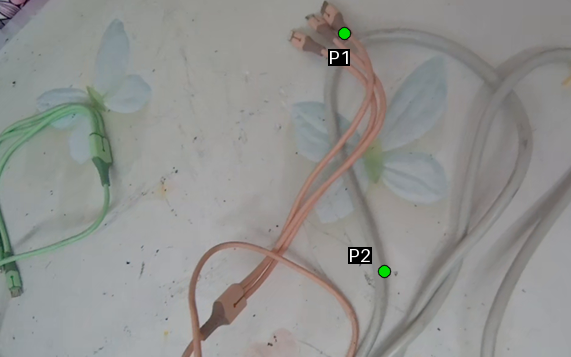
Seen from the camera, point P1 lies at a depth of 29.4 cm.
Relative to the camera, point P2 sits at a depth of 24.6 cm.
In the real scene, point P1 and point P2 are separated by 15.1 cm, point to point.
